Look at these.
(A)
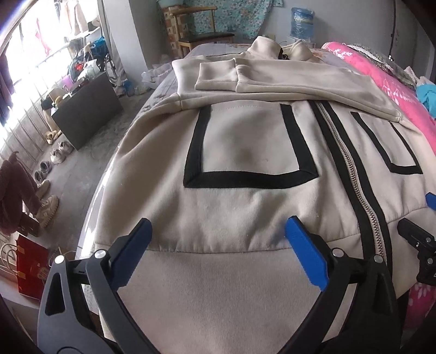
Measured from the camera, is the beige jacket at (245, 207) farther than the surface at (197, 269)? Yes.
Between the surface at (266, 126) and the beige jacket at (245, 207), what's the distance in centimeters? Approximately 9.3 cm.
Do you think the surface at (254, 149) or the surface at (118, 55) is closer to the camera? The surface at (254, 149).
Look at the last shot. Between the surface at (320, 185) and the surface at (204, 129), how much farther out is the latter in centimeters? Approximately 5.1 cm.
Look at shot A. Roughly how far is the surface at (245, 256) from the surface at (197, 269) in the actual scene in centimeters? Approximately 3.3 cm.
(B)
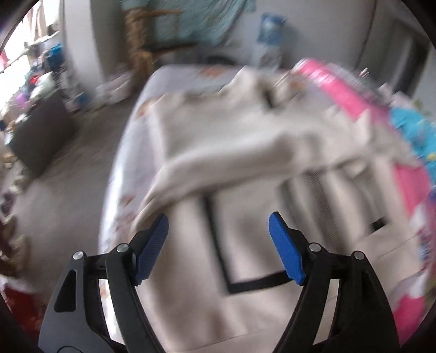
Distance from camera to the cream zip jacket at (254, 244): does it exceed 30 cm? No.
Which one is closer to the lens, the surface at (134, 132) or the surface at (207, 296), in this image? The surface at (207, 296).
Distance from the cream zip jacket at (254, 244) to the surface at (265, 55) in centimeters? Approximately 181.2 cm.
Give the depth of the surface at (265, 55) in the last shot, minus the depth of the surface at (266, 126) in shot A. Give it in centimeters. 119.4 cm.
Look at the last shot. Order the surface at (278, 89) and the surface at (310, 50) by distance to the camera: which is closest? The surface at (278, 89).
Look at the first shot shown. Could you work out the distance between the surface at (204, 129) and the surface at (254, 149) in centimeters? Approximately 5.8 cm.
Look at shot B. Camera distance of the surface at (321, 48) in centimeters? Approximately 137.1 cm.
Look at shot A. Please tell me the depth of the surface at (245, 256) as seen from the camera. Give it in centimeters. Approximately 10.0 cm.
